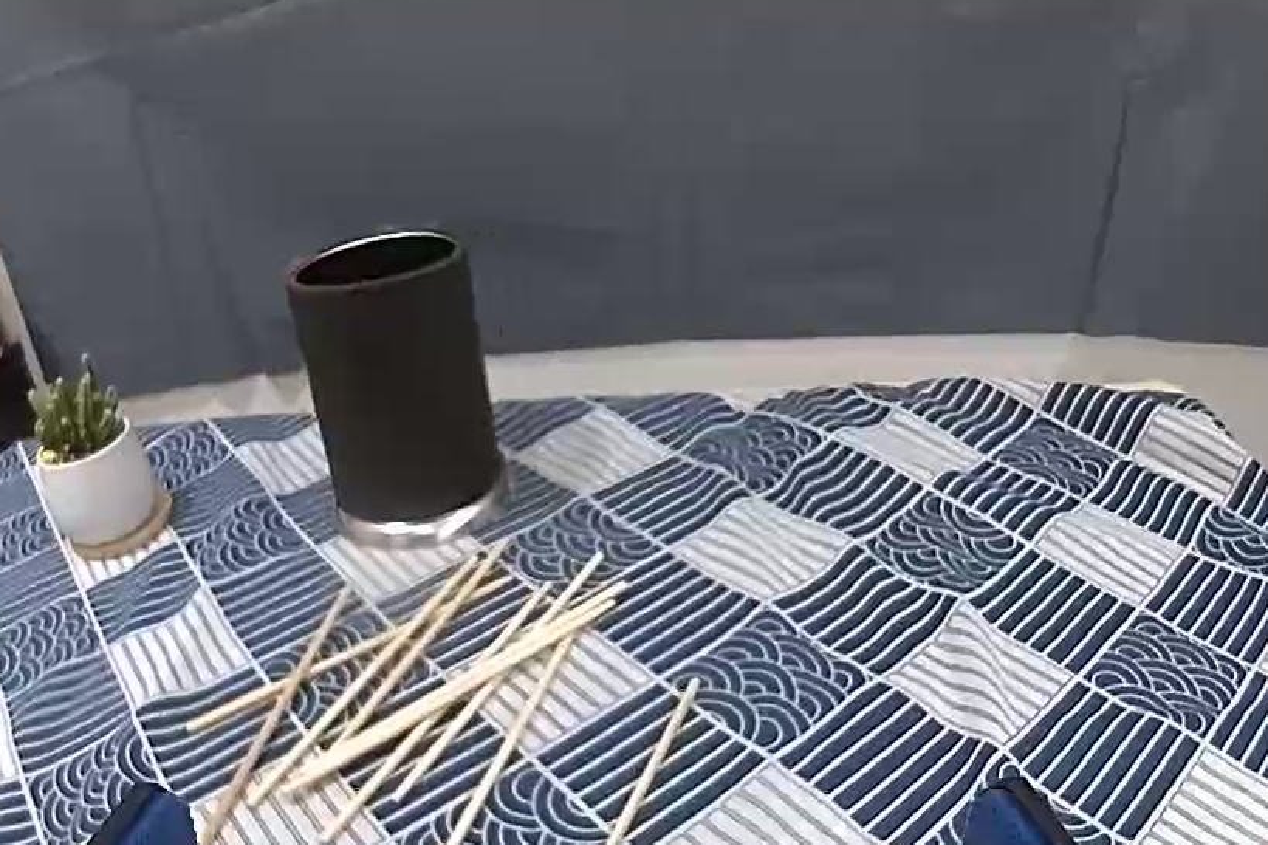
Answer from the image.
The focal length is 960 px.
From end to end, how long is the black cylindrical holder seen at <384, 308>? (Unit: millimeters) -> Maybe 189 millimeters.
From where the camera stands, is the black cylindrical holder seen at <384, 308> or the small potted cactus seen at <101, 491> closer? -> The black cylindrical holder, I think.
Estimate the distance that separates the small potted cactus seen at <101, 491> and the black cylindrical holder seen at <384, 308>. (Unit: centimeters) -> Around 24.0 centimeters, point to point.
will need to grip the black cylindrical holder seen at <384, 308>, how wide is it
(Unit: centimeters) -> 9.9 centimeters or so.
